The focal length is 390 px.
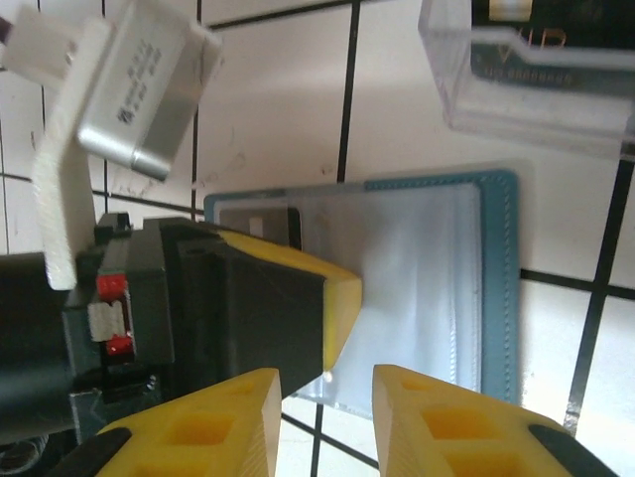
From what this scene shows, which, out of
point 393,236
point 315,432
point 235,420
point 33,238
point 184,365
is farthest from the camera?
point 33,238

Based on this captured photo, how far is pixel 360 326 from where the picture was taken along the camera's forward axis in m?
0.17

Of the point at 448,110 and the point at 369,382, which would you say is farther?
the point at 369,382

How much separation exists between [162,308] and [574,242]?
0.13 m

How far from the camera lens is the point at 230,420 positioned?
6.7 centimetres

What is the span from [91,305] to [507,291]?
0.420ft

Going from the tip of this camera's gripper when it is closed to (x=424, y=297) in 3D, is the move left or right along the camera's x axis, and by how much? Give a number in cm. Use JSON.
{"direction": "right", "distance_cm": 4.1}

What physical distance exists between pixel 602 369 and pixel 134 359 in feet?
0.46

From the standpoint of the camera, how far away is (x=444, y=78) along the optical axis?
0.472ft

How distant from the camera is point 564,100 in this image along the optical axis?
0.403 ft

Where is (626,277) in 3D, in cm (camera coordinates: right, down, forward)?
(9.5, 1.1, 12.0)

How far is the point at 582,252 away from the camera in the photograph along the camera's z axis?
0.12m

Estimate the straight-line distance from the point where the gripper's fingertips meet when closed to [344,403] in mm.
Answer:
99

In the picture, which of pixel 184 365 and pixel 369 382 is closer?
pixel 184 365

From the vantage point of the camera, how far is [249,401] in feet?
0.24

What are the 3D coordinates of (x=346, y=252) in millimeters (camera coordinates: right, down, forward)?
(13, 5, 176)

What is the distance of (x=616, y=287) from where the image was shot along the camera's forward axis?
12.1 centimetres

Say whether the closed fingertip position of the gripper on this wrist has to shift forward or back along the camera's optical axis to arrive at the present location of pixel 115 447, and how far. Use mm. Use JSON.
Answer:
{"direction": "back", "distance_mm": 34}

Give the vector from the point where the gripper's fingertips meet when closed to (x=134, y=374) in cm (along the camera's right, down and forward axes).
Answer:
(-4.6, -0.3, 0.1)

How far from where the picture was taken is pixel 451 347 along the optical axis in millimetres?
151

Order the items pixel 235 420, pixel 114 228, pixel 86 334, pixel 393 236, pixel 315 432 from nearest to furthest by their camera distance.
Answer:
pixel 235 420
pixel 86 334
pixel 114 228
pixel 393 236
pixel 315 432

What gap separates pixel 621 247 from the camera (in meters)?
0.12

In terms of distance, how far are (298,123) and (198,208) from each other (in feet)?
0.28

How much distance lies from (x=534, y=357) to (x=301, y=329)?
0.271 ft

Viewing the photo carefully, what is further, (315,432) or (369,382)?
(315,432)

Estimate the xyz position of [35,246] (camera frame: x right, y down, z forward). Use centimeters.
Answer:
(-26.9, 0.4, 37.0)

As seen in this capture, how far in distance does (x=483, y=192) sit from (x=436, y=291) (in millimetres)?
42
